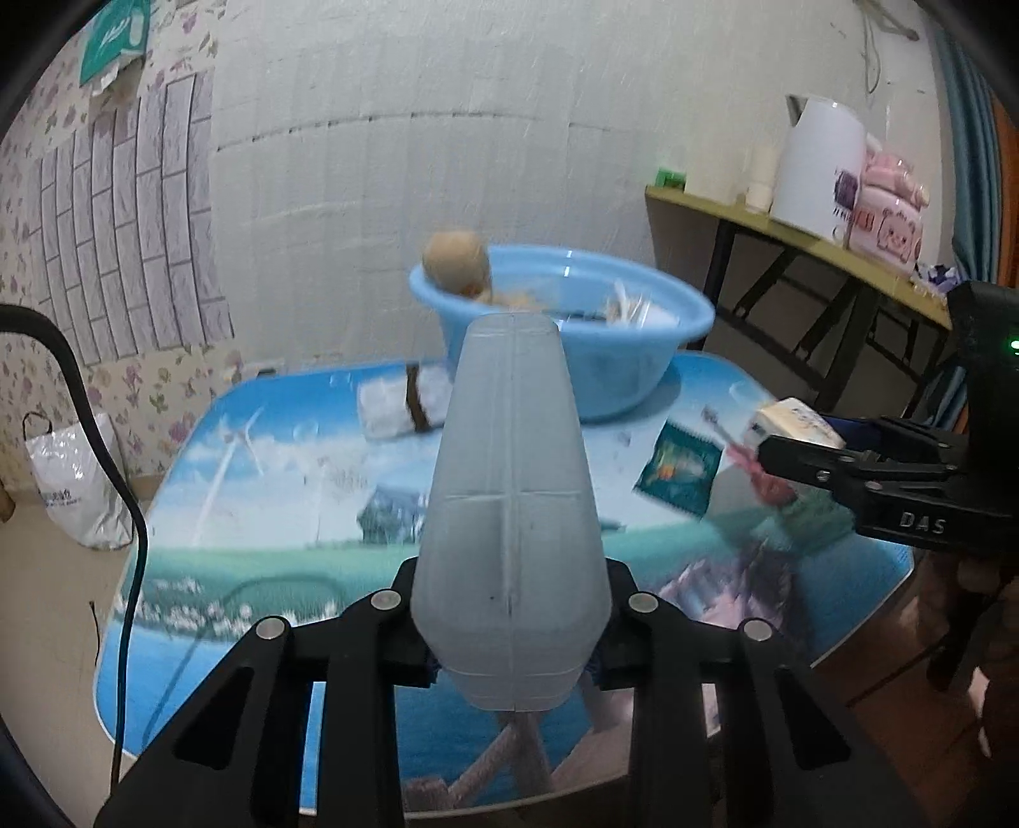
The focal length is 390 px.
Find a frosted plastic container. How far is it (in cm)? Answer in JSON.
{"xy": [511, 605], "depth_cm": 5.7}
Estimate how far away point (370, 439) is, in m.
0.274
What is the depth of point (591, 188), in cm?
68.8
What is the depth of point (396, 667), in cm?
6.2
